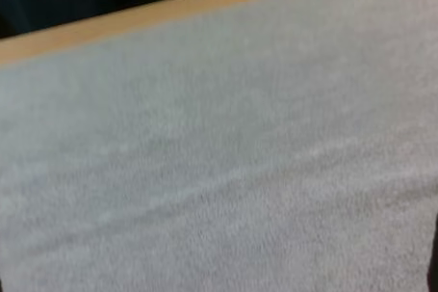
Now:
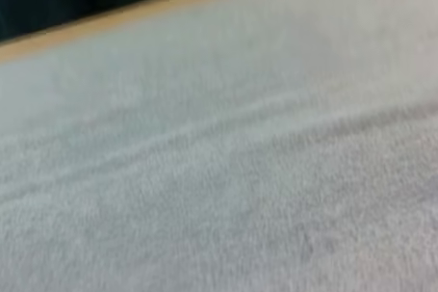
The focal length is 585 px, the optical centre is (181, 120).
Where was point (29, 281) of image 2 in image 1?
out of view
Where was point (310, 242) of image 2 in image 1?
out of view
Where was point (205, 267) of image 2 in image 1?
out of view
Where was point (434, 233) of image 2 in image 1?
out of view
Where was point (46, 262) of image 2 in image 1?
out of view
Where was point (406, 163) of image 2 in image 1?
out of view
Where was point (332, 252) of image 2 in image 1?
out of view
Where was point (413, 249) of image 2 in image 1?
out of view
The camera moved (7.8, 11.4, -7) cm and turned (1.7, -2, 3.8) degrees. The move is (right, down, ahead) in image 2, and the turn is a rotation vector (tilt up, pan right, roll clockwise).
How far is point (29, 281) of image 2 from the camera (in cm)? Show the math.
In image 1: out of view, so can't triangulate
Depth by eye ≈ 45.1 cm
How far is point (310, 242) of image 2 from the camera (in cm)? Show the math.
In image 1: out of view, so can't triangulate
Depth by eye ≈ 44.8 cm
